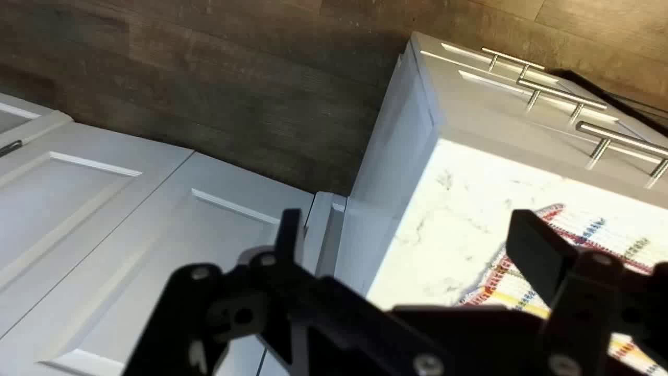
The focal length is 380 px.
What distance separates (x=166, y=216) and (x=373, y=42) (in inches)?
30.75

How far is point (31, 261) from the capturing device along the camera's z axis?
840 mm

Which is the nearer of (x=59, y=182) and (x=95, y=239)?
(x=95, y=239)

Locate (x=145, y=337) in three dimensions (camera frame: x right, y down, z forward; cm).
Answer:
(-4.2, 3.3, 8.4)

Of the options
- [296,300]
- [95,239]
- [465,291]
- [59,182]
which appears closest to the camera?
[296,300]

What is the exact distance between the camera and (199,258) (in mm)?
980

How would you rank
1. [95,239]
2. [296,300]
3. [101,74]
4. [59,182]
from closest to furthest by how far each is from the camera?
1. [296,300]
2. [95,239]
3. [59,182]
4. [101,74]

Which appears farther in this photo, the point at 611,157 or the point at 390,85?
the point at 390,85

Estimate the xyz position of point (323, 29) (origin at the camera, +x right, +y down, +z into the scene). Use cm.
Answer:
(-3.9, -47.1, 113.2)

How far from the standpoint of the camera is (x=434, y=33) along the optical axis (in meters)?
1.105

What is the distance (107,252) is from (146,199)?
230 millimetres

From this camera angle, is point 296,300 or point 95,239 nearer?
point 296,300

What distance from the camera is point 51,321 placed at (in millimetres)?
745

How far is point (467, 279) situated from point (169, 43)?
1182 millimetres

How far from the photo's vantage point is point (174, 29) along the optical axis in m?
1.178

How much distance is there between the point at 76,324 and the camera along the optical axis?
757 millimetres

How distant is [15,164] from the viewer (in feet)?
3.537

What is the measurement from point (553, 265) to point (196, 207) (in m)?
1.125

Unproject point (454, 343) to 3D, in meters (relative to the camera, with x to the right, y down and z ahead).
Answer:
(0.026, 0.034, 0.085)

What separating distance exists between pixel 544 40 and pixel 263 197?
96.2 cm

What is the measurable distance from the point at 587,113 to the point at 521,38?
483 mm

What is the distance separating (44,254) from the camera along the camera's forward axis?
0.868m

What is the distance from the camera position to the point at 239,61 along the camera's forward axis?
1204 millimetres
